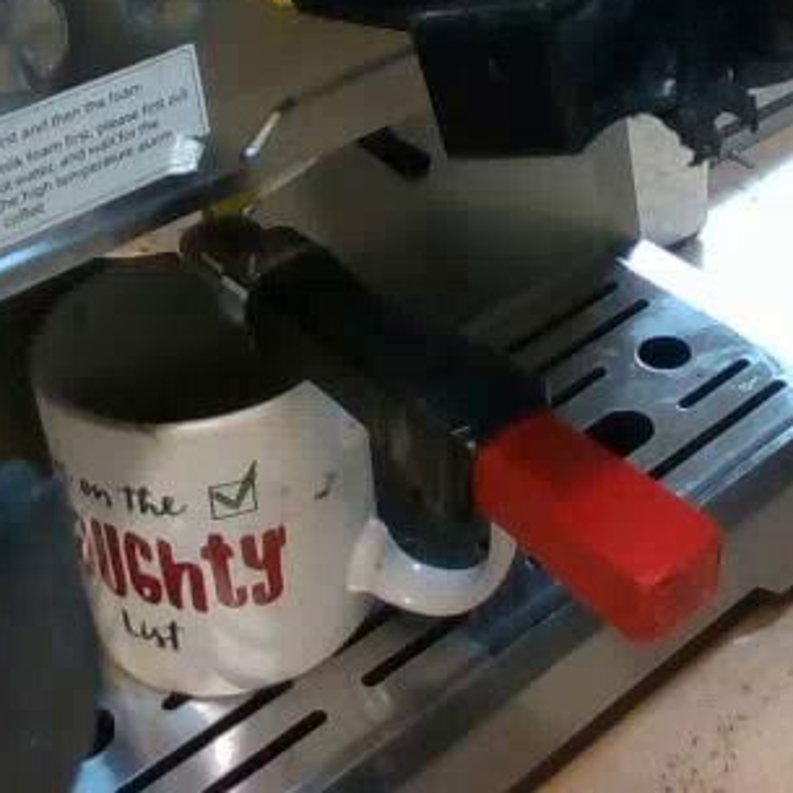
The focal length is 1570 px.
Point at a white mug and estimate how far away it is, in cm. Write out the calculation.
Pixel: (235, 547)
Edges: (32, 366), (350, 630)
Size in the image = sqrt((350 - 32)^2 + (630 - 366)^2) = 413 px
Real size ≈ 11.2 cm
Distance = focal length * real size / size in the image = 1570 * 11.2 / 413 = 42.6 cm
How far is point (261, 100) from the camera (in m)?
0.30
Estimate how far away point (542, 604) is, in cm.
44.1
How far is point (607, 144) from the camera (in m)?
0.56
